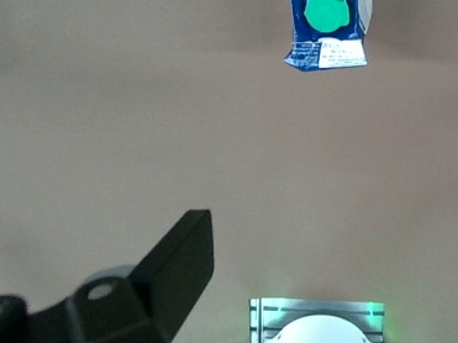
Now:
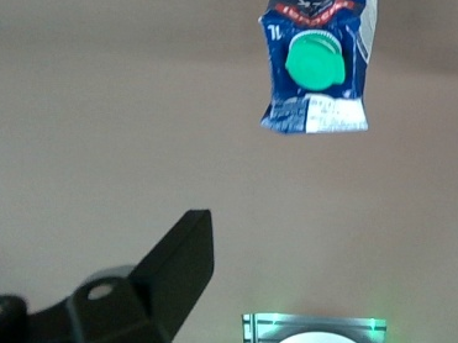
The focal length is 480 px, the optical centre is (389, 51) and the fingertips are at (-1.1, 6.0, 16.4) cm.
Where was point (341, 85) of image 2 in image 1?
[346, 28]
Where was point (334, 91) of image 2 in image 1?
[340, 34]
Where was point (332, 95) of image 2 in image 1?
[339, 38]
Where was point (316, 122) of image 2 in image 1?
[327, 60]
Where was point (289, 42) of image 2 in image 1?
out of view
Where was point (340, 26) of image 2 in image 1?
out of view
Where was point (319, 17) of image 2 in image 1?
out of view
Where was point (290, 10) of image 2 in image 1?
out of view
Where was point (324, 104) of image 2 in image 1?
[332, 46]
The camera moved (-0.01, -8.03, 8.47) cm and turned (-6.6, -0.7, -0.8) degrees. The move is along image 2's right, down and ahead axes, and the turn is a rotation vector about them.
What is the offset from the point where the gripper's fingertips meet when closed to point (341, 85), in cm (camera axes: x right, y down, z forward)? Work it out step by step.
In image 1: (346, 28)
Lens distortion: small
With the camera's turn undone = (346, 28) rotated by (6.6, 0.7, 0.8) degrees = (352, -28)
Parallax in y = -28 - 85 = -113 px
Pixels from centre = -28 - 51 = -79 px
Depth = (focal length · move down - pixels from centre · move ahead) / parallax = (480 · (-8.03) - (-79) · 8.47) / (-113) = (-3854.4 - (-669.13)) / (-113) = -3185.27 / (-113) = 28.2 cm
Right of the camera = (x - centre x) · depth / focal length = (341 - 389) · 28.2 / 480 = -2.8 cm
Down from the camera = (y - centre y) · depth / focal length = (85 - 51) · 28.2 / 480 = 2.0 cm
Offset = (right, down, depth) - fingertips = (-2.8, 2.0, 28.2) - (-1.1, 6.0, 16.4) = (-1.7, -4.0, 11.8) cm
Between the fingers? no
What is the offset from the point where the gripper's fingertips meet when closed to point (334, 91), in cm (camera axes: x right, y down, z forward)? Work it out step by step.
In image 1: (340, 34)
Lens distortion: small
With the camera's turn undone = (340, 34) rotated by (6.6, 0.7, 0.8) degrees = (346, -22)
Parallax in y = -22 - 91 = -113 px
Pixels from centre = -22 - 51 = -73 px
Depth = (focal length · move down - pixels from centre · move ahead) / parallax = (480 · (-8.03) - (-73) · 8.47) / (-113) = (-3854.4 - (-618.31)) / (-113) = -3236.09 / (-113) = 28.6 cm
Right of the camera = (x - centre x) · depth / focal length = (334 - 389) · 28.6 / 480 = -3.3 cm
Down from the camera = (y - centre y) · depth / focal length = (91 - 51) · 28.6 / 480 = 2.4 cm
Offset = (right, down, depth) - fingertips = (-3.3, 2.4, 28.6) - (-1.1, 6.0, 16.4) = (-2.2, -3.6, 12.2) cm
Between the fingers? no
